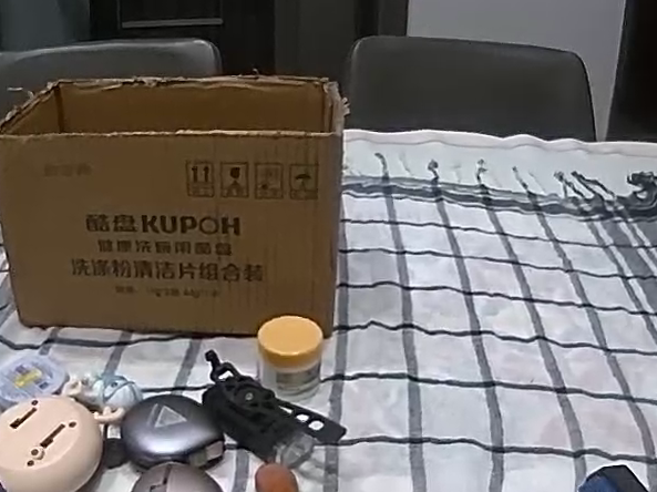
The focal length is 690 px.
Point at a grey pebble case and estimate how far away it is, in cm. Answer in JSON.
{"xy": [167, 430], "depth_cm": 36.7}
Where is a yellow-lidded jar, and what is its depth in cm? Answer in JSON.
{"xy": [289, 355], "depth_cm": 41.0}
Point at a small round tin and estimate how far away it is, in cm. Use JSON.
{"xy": [29, 377], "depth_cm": 41.5}
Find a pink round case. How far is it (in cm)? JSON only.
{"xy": [43, 452], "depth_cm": 33.8}
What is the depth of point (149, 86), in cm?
53.4
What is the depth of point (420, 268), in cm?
57.2
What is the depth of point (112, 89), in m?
0.533
